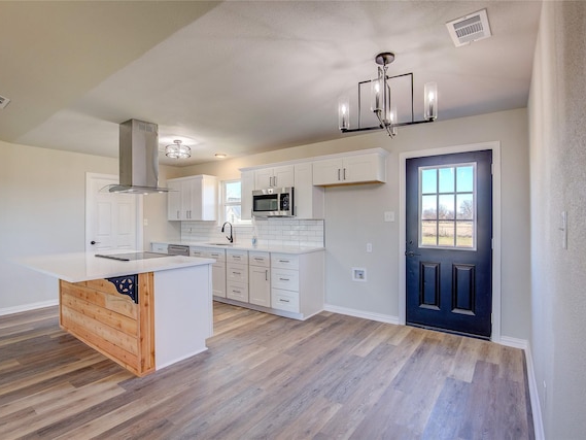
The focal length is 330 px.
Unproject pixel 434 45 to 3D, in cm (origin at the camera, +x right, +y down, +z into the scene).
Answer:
(90, -111, 210)

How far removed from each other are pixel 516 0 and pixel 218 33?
1598 millimetres

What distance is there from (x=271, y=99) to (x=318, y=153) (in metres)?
1.71

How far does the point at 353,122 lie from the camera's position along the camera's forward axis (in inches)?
146

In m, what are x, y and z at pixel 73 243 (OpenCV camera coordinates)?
(-3.35, 0.36, 5.13)

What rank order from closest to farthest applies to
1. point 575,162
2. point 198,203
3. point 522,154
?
point 575,162 → point 522,154 → point 198,203

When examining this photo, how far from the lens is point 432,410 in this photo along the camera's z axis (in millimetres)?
2210

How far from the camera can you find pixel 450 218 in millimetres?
3560

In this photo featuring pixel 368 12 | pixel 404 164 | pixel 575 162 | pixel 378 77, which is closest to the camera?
pixel 575 162

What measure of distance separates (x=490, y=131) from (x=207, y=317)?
338 centimetres

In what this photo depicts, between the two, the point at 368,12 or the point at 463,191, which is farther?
the point at 463,191

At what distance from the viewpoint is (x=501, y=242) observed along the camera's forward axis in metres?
3.26

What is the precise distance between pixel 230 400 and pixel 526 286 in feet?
9.47

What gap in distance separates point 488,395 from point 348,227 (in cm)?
237

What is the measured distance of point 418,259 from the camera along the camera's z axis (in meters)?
3.76

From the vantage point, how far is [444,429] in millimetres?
2017

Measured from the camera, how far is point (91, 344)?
3.35 meters

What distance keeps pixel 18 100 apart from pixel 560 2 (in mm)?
4121

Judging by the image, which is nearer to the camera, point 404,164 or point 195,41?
point 195,41

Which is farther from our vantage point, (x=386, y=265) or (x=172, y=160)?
(x=172, y=160)

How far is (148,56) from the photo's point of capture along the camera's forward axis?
2.25m

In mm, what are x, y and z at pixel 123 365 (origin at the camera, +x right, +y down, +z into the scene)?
(-1468, 1256, 2894)

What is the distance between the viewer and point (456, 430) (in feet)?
6.58
